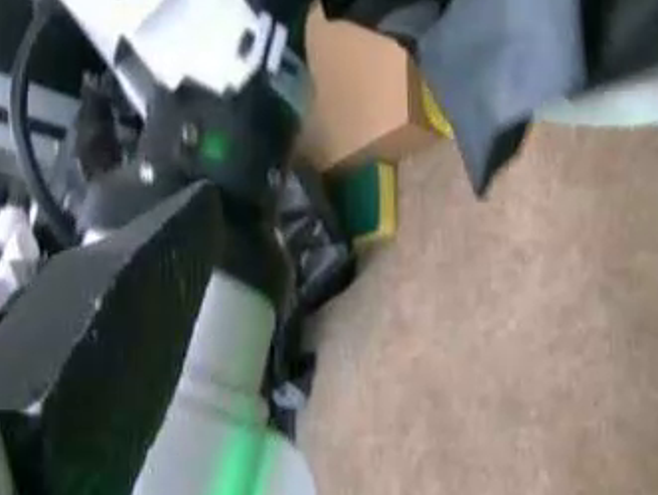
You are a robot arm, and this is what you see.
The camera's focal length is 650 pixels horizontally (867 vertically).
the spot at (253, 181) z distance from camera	20.2 cm.
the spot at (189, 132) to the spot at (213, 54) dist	1.9 cm.
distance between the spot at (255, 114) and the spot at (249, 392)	6.5 cm.
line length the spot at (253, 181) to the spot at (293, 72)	2.9 cm.
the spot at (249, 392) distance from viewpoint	20.7 cm.
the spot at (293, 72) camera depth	20.7 cm.
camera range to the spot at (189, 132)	19.4 cm.
